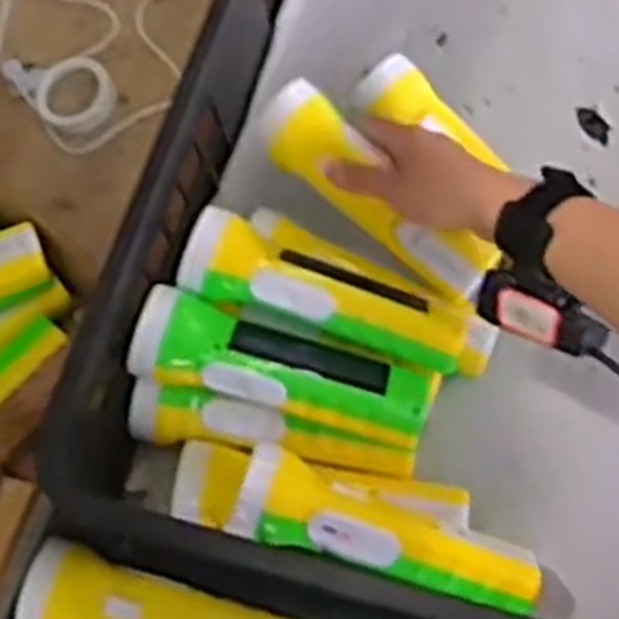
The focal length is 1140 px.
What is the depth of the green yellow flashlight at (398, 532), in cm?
60.7
